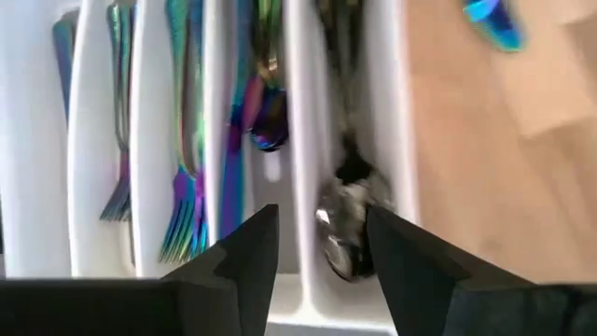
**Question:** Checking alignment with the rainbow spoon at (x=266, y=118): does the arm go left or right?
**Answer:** left

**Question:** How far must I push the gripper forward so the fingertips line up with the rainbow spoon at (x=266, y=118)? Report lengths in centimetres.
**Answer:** Looks like 10.3 centimetres.

